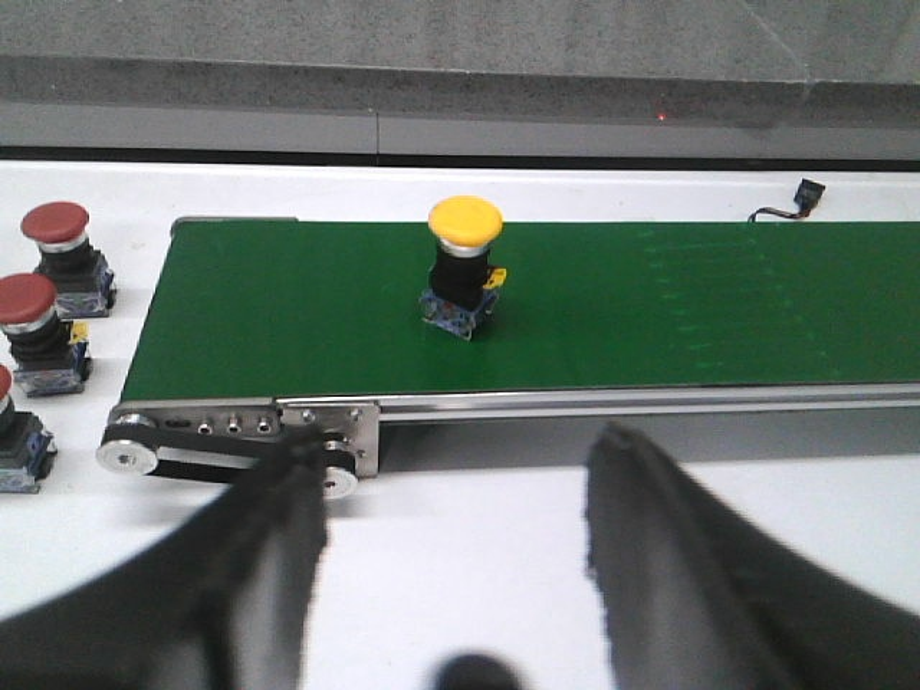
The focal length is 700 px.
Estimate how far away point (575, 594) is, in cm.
36.7
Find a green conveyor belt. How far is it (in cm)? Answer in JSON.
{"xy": [269, 308], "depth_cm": 40.3}
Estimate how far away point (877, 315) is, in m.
0.432
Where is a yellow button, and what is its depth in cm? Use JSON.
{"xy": [467, 222], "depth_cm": 34.7}
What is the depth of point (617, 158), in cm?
66.5
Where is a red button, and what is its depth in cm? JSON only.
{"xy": [59, 222], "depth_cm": 43.4}
